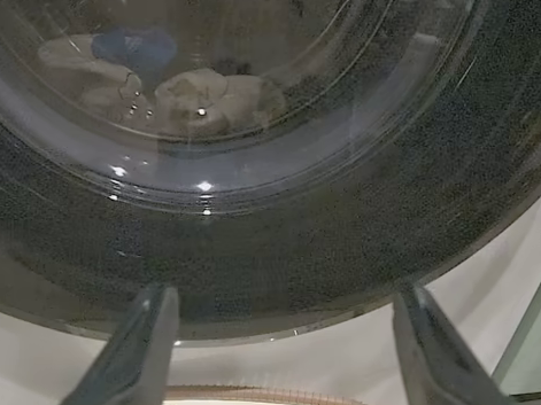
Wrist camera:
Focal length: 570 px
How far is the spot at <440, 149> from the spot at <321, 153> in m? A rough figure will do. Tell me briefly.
Somewhere around 0.08 m.

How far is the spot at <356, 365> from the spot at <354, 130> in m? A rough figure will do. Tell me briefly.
Somewhere around 0.24 m.

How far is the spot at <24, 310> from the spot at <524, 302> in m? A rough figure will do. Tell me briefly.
Somewhere around 0.41 m.

